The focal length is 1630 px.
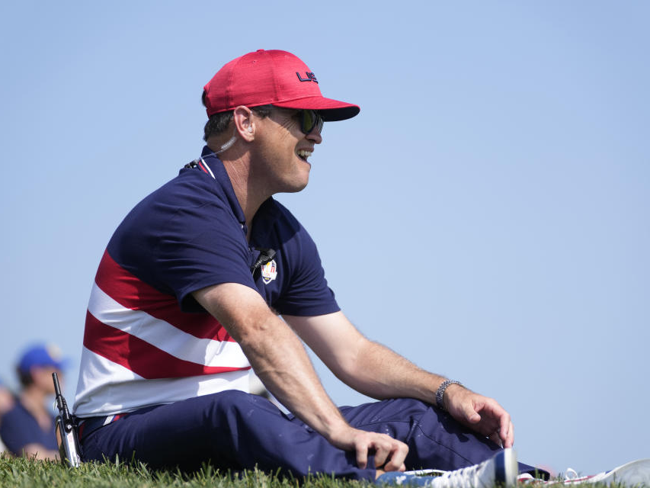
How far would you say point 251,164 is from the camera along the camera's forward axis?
802 centimetres

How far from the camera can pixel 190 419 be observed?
645cm

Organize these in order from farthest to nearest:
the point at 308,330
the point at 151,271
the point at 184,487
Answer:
the point at 308,330
the point at 151,271
the point at 184,487

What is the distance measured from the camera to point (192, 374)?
722 centimetres

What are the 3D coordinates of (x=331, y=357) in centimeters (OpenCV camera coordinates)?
(4, 61, 882)

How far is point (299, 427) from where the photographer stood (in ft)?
20.8

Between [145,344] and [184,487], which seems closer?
[184,487]

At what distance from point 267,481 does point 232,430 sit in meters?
0.42

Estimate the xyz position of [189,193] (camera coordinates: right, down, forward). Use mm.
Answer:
(-601, -224, 7208)

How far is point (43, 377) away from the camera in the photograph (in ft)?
44.4

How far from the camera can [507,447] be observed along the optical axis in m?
7.48

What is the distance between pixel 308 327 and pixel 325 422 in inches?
105

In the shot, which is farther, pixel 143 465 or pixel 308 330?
pixel 308 330

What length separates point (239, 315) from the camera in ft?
21.2

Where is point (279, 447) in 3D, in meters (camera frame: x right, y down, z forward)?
(-0.17, 0.77, 6.16)

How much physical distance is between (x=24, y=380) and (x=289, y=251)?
19.0 feet

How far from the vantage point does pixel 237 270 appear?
6766mm

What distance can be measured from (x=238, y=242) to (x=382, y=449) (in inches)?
55.5

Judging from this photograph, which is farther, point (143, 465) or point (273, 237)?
point (273, 237)

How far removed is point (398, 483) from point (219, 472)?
3.17 ft

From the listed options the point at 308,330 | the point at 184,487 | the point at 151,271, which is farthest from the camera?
the point at 308,330

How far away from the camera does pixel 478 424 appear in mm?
7460

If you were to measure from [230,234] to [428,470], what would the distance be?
138cm
